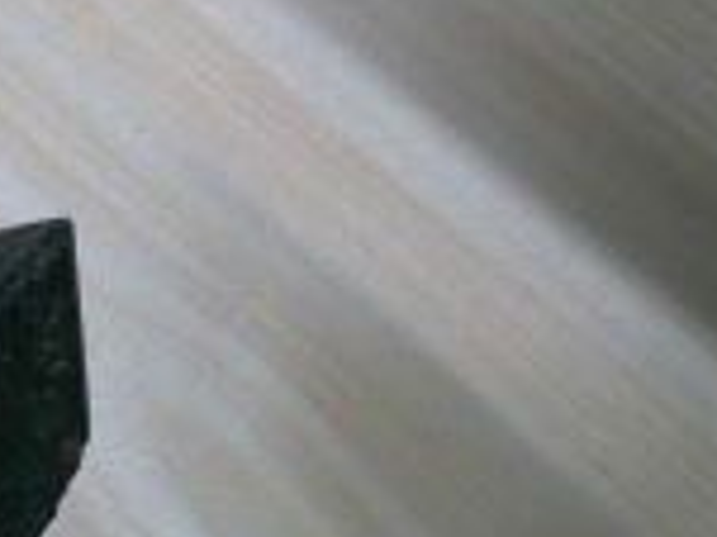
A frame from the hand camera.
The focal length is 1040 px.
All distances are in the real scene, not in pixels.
**Question:** Please estimate how far the spot at pixel (600, 154) lies from the spot at pixel (591, 140). Reply in plain English.
**Answer:** Straight-line distance, the spot at pixel (600, 154) to the spot at pixel (591, 140): 0.002 m.

**Question:** So how far away from us is the spot at pixel (458, 159) in this picture? Use a full sentence.
**Answer:** Along the camera's viewing axis, the spot at pixel (458, 159) is 0.132 m out.

**Question:** Estimate the distance between the camera and the spot at pixel (591, 140). Use a full sentence.
**Answer:** The distance from the camera to the spot at pixel (591, 140) is 0.130 m.

**Question:** Depth reading at the spot at pixel (600, 154)? Use a full sentence.
**Answer:** The spot at pixel (600, 154) lies at roughly 0.130 m from the camera.

